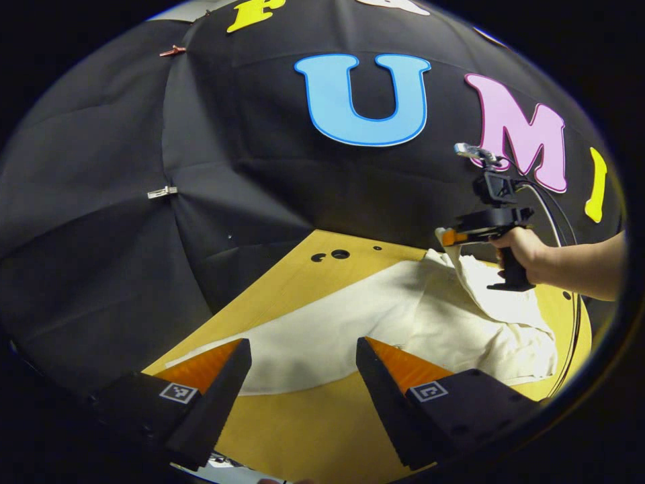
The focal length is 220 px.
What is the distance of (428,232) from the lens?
1.946ft

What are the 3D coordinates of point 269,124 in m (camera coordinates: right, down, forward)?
(-0.141, -0.383, 0.519)

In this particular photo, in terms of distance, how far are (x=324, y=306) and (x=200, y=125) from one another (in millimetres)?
719

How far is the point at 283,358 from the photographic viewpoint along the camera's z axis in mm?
290

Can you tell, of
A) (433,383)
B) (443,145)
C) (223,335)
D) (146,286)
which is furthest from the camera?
(146,286)

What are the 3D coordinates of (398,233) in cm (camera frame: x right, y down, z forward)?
(23.5, -3.0, 64.0)

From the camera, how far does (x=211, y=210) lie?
0.646 meters

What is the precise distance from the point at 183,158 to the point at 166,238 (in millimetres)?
303

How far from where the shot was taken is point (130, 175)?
16.66 inches

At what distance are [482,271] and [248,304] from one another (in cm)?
64.1

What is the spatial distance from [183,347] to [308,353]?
0.230 meters

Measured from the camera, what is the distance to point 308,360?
0.289m

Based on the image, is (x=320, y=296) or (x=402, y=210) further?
(x=402, y=210)

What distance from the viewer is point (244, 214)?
0.698 metres

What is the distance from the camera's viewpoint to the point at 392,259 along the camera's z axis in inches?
23.55

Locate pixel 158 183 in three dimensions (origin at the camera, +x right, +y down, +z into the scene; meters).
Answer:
(-0.514, -0.217, 0.514)

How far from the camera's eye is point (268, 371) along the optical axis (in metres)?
0.265

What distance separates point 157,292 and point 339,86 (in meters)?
0.880

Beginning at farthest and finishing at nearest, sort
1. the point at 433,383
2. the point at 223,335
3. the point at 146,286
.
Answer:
the point at 146,286 → the point at 223,335 → the point at 433,383

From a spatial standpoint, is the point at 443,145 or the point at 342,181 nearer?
the point at 443,145

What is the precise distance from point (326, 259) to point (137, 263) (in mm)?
597

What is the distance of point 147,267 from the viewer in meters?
0.518

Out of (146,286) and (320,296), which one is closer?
(320,296)
